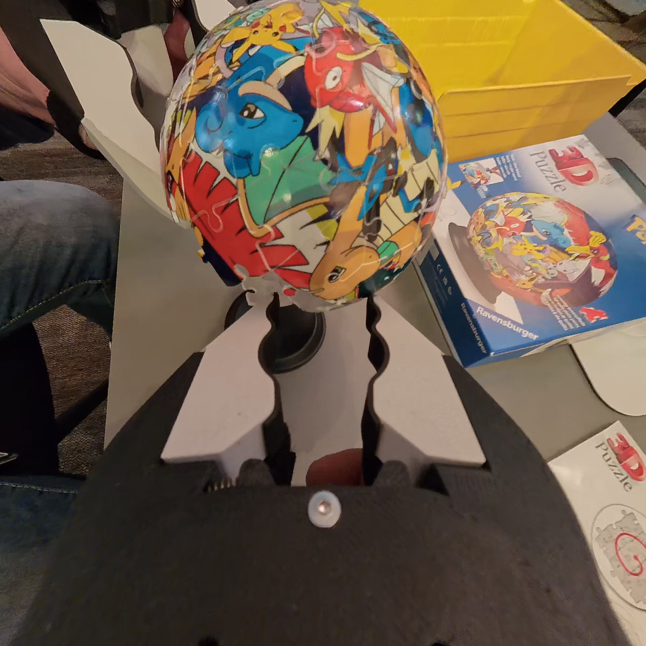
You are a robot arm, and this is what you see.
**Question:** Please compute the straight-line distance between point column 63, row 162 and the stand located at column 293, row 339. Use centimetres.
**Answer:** approx. 166.1cm

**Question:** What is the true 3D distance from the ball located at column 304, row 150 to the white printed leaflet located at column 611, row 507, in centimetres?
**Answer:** approx. 33.8cm

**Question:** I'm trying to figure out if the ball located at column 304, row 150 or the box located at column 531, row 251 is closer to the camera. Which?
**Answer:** the ball

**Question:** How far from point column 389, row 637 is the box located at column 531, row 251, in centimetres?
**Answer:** approx. 27.6cm

